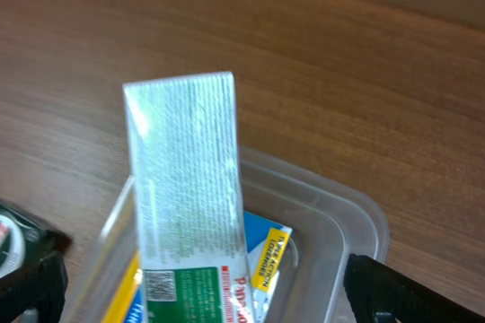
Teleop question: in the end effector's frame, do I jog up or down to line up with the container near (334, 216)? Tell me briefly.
Go down.
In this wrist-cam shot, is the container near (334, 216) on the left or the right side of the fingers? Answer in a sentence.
To reach the container near (334, 216), the hand has to go right.
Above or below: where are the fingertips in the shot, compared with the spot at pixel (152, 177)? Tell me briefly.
The fingertips appear below the spot at pixel (152, 177) in the shot.
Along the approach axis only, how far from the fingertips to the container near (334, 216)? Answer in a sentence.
Measured along the approach axis, the fingertips are short of the container near (334, 216) by 5.1 in.
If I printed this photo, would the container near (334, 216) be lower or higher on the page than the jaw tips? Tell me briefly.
The container near (334, 216) is higher in the photo.
